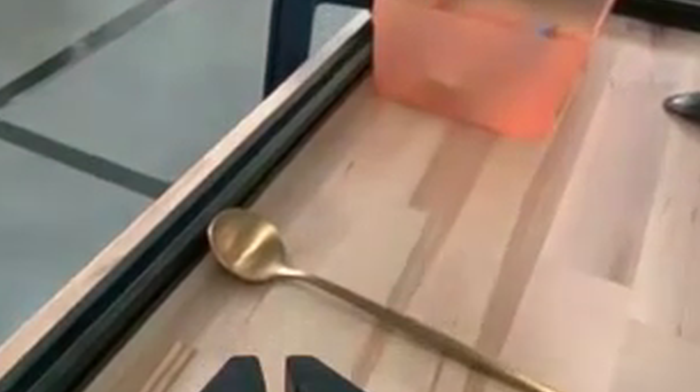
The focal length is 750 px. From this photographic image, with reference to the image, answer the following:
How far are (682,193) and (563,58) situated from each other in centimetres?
10.1

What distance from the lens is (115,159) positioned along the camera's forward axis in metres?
1.903

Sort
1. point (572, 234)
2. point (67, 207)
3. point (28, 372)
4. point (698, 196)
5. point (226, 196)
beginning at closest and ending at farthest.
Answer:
1. point (28, 372)
2. point (226, 196)
3. point (572, 234)
4. point (698, 196)
5. point (67, 207)

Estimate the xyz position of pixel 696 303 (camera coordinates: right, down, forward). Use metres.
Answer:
(0.158, 0.052, 0.377)

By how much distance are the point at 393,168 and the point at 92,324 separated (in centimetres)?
20.3

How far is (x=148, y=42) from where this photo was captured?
8.120ft

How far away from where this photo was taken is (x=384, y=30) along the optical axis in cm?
47.4

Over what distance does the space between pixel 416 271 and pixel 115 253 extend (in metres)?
0.143

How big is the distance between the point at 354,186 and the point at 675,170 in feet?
0.630

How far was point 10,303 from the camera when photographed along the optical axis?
4.706ft

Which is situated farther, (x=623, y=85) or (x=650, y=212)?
(x=623, y=85)

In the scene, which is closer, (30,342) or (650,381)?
(30,342)

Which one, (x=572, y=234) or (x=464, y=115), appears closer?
(x=572, y=234)

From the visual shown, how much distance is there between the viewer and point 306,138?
448mm

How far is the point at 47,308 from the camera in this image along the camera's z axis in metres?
0.302

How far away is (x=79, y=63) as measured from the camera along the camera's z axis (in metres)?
2.321

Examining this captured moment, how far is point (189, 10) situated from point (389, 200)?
2.494 meters

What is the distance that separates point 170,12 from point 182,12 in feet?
0.137

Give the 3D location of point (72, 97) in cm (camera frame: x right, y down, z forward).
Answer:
(-82.7, -29.9, 214.2)

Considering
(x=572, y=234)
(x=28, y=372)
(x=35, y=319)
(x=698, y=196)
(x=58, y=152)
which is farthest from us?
(x=58, y=152)

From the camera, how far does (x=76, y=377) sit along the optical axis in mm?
279

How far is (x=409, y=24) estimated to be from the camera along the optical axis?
0.463 meters

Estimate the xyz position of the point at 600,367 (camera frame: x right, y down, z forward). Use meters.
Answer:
(0.104, 0.074, 0.334)
